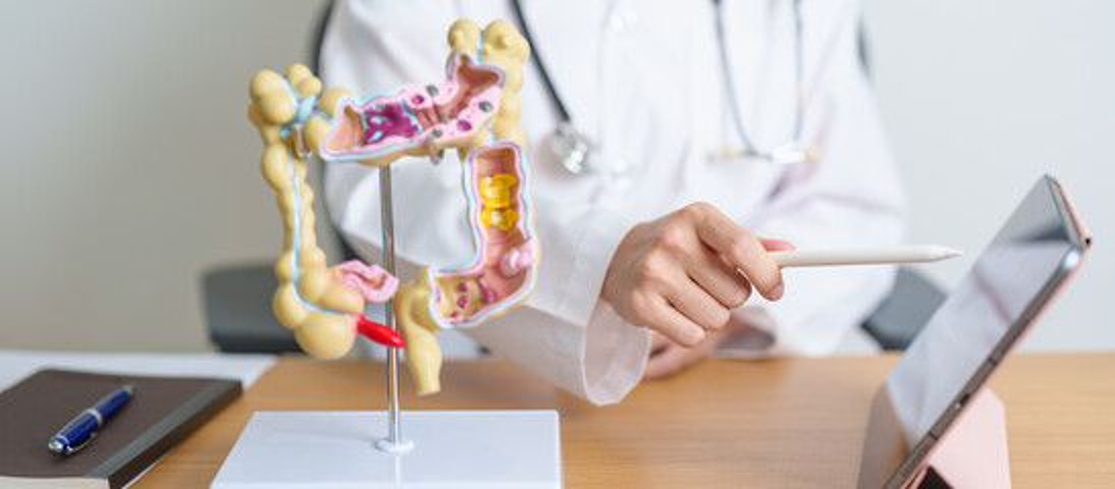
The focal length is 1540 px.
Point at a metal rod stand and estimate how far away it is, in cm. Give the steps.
Position in the image: (390, 316)
Opposite edges: (386, 168), (396, 451)
Apparent size = √((396 − 386)² + (451 − 168)²) = 283 px
Physical size ≈ 15.8 cm
Depth = focal length × physical size ÷ apparent size = 1540 × 15.8 ÷ 283 = 86.0 cm
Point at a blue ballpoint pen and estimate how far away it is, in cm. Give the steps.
Position in the image: (88, 422)
Opposite edges: (54, 453), (133, 384)
Apparent size = √((133 − 54)² + (453 − 384)²) = 105 px
Physical size ≈ 6.1 cm
Depth = focal length × physical size ÷ apparent size = 1540 × 6.1 ÷ 105 = 89.5 cm
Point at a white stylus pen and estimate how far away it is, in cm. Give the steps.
Position in the image: (863, 255)
Opposite edges: (771, 255), (961, 253)
Apparent size = √((961 − 771)² + (255 − 253)²) = 190 px
Physical size ≈ 10.0 cm
Depth = focal length × physical size ÷ apparent size = 1540 × 10.0 ÷ 190 = 81.1 cm
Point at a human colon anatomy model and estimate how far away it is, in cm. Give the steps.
Position in the image: (384, 143)
Opposite edges: (339, 355), (457, 21)
Apparent size = √((457 − 339)² + (355 − 21)²) = 354 px
Physical size ≈ 18.4 cm
Depth = focal length × physical size ÷ apparent size = 1540 × 18.4 ÷ 354 = 80.0 cm
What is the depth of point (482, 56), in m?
0.82
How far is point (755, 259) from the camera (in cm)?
84.8
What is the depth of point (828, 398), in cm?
101.9
